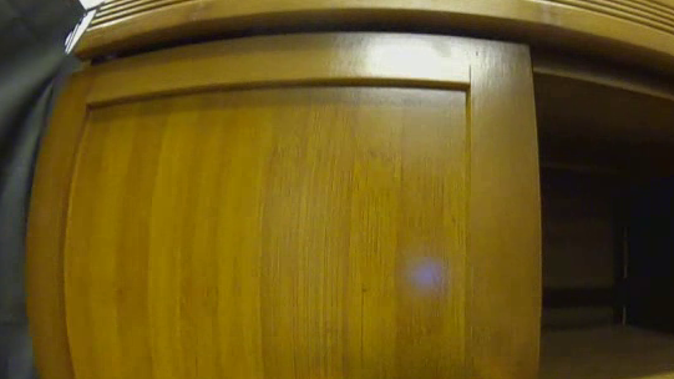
Q1. Estimate the distance from the camera to the spot at (655, 183). Use a full sentence.
A1. The z-distance from the camera to the spot at (655, 183) is 0.381 m.

Q2. Estimate the distance from the camera to the spot at (261, 176). Use a full sentence.
A2. The z-distance from the camera to the spot at (261, 176) is 0.182 m.

Q3. Estimate the distance from the camera to the spot at (461, 244). Use a full sentence.
A3. The z-distance from the camera to the spot at (461, 244) is 0.168 m.

Q4. Estimate the distance from the camera to the spot at (511, 203). Use a full sentence.
A4. The z-distance from the camera to the spot at (511, 203) is 0.170 m.

Q5. Estimate the distance from the camera to the spot at (168, 120). Use a full sentence.
A5. The z-distance from the camera to the spot at (168, 120) is 0.192 m.

Q6. Estimate the distance from the camera to the spot at (579, 49). Use a full sentence.
A6. The z-distance from the camera to the spot at (579, 49) is 0.181 m.

Q7. what depth is the spot at (312, 70) at
Use a full sentence.
A7. The distance from the camera to the spot at (312, 70) is 0.189 m.

